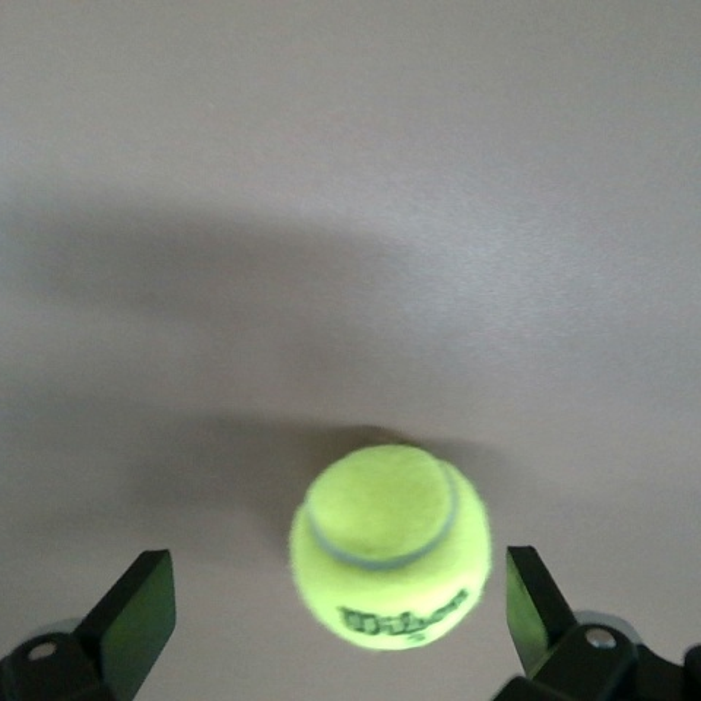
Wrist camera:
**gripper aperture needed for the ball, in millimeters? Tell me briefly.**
Just about 64 millimetres.

